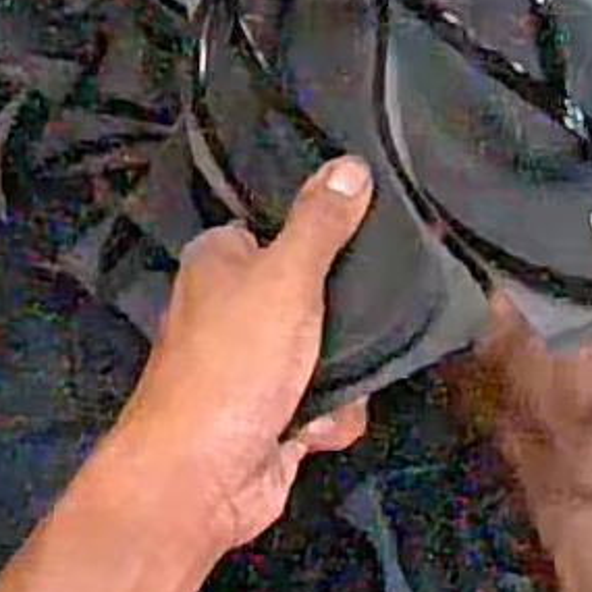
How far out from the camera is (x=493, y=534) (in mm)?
414

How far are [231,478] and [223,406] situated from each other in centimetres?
2.3

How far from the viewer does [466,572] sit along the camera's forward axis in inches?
16.21

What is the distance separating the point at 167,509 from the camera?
1.128 feet

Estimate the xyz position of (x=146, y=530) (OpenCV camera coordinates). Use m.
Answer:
(-0.043, 0.068, 0.340)

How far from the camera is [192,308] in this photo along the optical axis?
37.6 centimetres

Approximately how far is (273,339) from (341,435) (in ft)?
0.237

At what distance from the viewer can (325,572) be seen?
0.414 meters

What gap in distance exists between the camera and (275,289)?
1.223 ft

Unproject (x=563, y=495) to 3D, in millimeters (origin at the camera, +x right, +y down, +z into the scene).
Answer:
(96, 72, 416)

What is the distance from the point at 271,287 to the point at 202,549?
84 millimetres

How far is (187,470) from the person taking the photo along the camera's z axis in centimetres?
34.7

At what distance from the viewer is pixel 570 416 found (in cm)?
42.8

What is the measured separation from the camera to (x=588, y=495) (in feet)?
1.373

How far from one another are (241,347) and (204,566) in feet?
0.224

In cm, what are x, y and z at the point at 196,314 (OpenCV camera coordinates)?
(-3.2, 0.6, 37.3)
